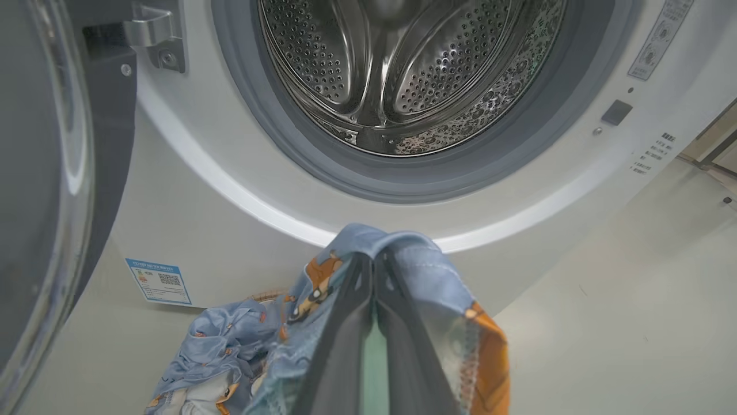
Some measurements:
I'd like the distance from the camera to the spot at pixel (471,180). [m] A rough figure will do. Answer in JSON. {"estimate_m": 0.34}
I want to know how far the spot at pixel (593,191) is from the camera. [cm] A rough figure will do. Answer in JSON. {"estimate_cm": 34}
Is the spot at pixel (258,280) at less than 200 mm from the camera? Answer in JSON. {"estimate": false}
